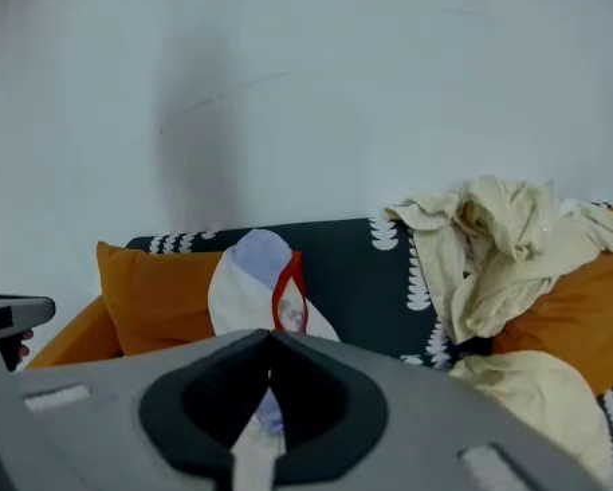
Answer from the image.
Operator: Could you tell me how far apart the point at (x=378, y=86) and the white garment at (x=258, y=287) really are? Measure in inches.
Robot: 15.4 inches
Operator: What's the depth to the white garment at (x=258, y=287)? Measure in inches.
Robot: 12.3 inches
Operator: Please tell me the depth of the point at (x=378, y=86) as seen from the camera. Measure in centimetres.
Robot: 28.3 centimetres
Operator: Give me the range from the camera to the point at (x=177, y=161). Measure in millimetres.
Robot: 397 millimetres
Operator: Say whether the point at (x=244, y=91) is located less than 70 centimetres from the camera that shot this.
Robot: Yep
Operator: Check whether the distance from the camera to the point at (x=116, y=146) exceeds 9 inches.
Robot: Yep
